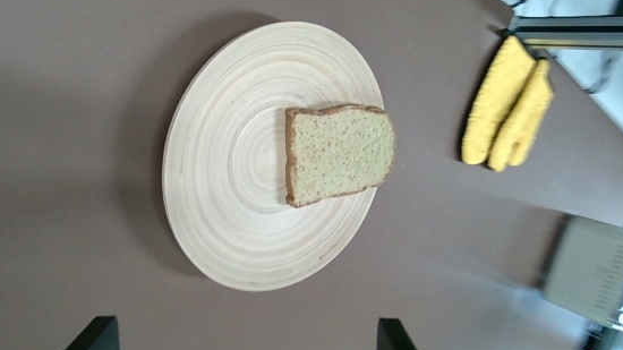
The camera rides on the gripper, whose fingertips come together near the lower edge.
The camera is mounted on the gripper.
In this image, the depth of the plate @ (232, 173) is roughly 48 cm.
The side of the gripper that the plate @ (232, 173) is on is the left.
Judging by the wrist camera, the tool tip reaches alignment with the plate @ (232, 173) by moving up.
